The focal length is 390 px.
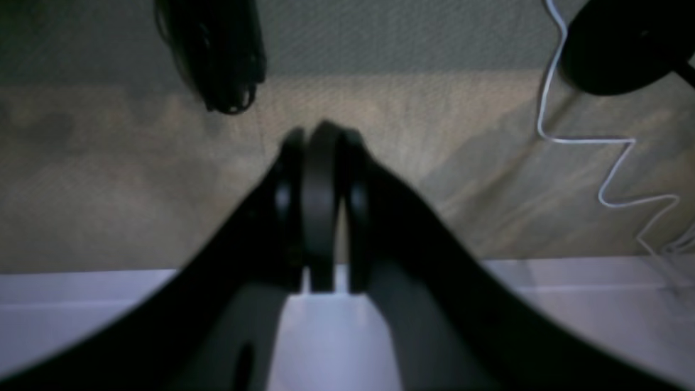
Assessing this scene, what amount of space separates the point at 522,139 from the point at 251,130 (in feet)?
1.723

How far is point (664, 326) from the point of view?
118.2cm

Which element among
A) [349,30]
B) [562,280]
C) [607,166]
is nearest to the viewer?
[349,30]

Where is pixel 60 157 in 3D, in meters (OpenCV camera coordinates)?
(-0.546, -0.073, 0.721)

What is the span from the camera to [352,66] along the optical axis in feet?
1.997

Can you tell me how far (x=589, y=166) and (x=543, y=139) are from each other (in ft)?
0.561

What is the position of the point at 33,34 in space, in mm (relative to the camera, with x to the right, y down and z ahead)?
(-447, -230, 532)

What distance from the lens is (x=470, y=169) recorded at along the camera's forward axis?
827 mm

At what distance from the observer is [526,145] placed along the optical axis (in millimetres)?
787

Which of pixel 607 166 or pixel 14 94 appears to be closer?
pixel 14 94

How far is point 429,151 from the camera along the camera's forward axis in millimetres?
772

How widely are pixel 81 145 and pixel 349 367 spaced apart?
2.721 feet

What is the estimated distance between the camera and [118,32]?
54.3 cm

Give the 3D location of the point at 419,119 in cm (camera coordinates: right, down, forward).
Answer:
(13.0, -13.8, 70.6)

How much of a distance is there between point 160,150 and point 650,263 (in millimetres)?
1489

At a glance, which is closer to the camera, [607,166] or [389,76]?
[389,76]

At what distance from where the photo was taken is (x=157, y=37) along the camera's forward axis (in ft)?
1.815

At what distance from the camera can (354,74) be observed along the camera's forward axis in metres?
0.621

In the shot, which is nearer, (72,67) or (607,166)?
(72,67)

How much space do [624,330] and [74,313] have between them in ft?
5.231

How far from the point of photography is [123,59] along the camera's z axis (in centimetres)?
57.7

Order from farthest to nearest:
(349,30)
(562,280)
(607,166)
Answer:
(562,280) → (607,166) → (349,30)

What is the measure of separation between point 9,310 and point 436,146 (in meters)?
1.253
